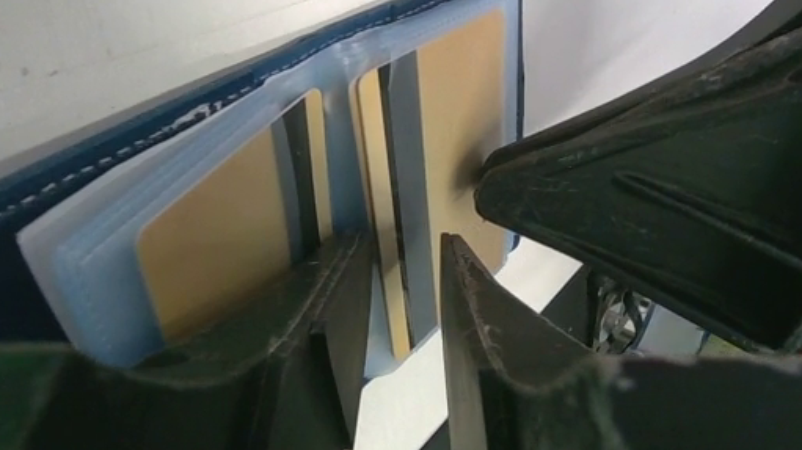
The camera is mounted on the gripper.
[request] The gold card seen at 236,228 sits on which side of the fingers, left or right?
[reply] Left.
